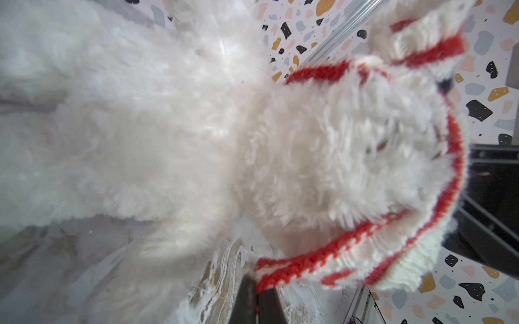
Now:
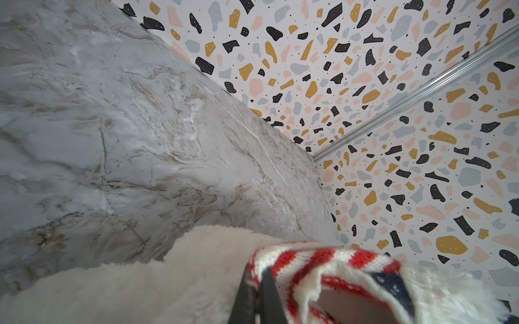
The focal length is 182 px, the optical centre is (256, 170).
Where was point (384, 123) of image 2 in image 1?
[342, 43]
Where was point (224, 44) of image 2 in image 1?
out of view
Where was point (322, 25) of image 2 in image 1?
out of view
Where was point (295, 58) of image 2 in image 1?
out of view
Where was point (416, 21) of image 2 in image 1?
out of view
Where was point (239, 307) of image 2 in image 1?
on the gripper
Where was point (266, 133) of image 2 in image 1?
hidden
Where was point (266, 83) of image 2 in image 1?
out of view
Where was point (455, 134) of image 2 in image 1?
hidden
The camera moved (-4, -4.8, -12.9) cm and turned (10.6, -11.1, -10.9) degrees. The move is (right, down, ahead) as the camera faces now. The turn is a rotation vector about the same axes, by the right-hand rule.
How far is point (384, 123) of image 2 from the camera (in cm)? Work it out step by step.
Same point in image 1: (342, 43)
Lens distortion: small, but non-square pixels can throw off triangulation
Depth by eye ≈ 80.0 cm
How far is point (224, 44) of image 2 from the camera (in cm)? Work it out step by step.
Same point in image 1: out of view, so can't triangulate
Depth by eye ≈ 52.4 cm
